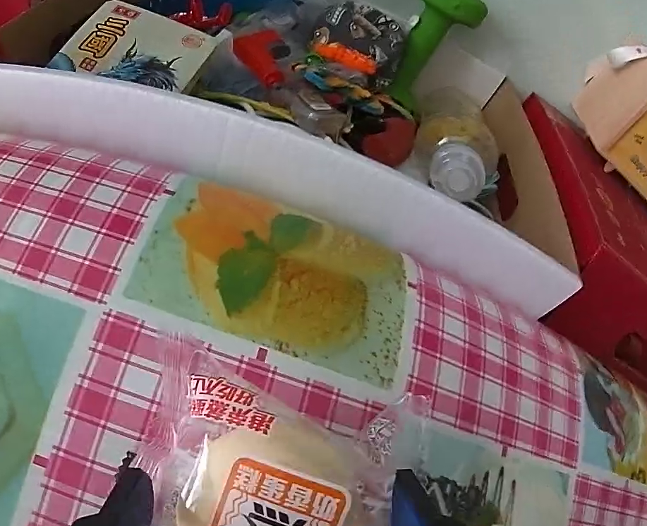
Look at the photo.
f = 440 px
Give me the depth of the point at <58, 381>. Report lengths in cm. 12.8 cm
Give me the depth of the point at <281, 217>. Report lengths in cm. 20.3 cm
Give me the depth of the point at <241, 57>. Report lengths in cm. 32.8 cm
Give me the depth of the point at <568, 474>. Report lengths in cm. 19.2 cm
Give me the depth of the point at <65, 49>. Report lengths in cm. 24.9 cm
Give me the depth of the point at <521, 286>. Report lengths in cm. 24.5 cm
